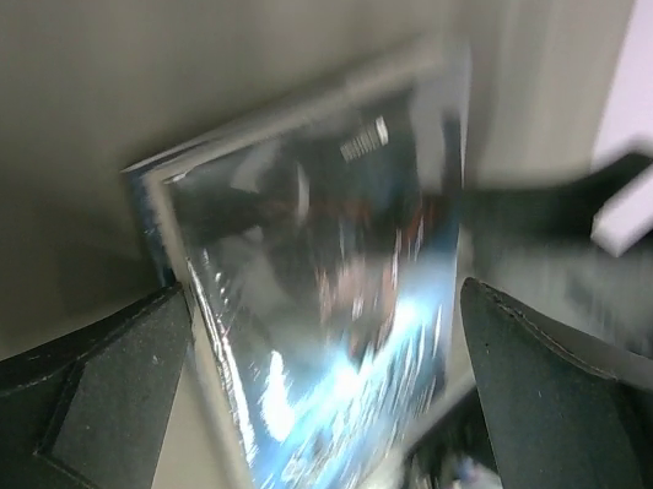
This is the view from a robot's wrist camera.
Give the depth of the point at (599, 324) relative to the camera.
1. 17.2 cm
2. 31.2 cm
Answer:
1
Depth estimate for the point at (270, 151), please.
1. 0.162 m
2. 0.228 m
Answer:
1
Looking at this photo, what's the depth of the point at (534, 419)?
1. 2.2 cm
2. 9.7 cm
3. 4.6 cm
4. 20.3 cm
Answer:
2
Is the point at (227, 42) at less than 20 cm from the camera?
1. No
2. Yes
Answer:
2
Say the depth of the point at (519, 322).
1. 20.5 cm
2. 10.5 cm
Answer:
2
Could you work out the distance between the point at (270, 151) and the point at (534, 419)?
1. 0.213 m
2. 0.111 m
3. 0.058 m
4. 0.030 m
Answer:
2
